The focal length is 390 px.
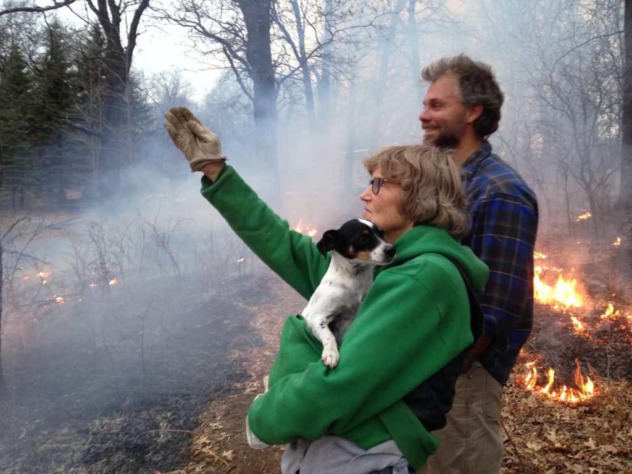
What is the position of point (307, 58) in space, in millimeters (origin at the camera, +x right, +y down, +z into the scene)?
(-220, -4368, 9508)

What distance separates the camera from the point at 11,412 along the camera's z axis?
146 inches

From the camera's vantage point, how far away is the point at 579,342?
4.95 metres

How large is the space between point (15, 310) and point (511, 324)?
5497mm

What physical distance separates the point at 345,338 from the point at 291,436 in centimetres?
36

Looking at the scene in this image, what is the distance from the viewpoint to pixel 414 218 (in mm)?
1498

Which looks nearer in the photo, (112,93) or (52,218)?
(112,93)

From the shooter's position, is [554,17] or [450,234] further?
[554,17]

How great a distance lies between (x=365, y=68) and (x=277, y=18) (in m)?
5.42

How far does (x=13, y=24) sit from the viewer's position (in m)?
4.68

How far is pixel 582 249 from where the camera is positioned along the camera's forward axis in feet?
25.8

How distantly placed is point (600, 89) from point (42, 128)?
10548 millimetres

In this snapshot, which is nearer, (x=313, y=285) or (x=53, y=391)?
(x=313, y=285)

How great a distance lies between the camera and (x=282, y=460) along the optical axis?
151 centimetres

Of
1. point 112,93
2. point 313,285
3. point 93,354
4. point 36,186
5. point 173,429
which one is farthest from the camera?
point 36,186

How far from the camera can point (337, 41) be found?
33.6 feet

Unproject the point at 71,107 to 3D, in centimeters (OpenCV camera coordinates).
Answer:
(-436, -231, 692)

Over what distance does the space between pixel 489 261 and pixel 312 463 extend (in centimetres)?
114

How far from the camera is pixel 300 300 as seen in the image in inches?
270

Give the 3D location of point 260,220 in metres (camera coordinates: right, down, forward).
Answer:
(-0.29, -0.09, 2.06)

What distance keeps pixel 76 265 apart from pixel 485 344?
6.16 m

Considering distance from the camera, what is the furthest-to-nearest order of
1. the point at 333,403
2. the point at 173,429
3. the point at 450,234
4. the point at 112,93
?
the point at 112,93 > the point at 173,429 > the point at 450,234 > the point at 333,403

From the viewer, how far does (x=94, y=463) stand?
3.20 m
